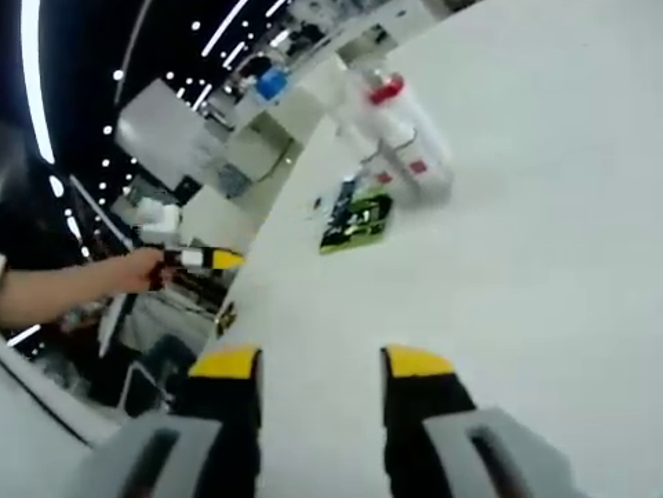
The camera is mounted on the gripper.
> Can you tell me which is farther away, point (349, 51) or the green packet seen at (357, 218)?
Point (349, 51)
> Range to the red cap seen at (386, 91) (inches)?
About 9.6 in
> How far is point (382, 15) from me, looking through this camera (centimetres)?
About 185.9 cm
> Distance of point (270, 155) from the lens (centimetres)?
About 363.4 cm
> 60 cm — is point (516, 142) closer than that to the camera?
Yes
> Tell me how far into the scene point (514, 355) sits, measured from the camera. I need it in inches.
About 6.3 in
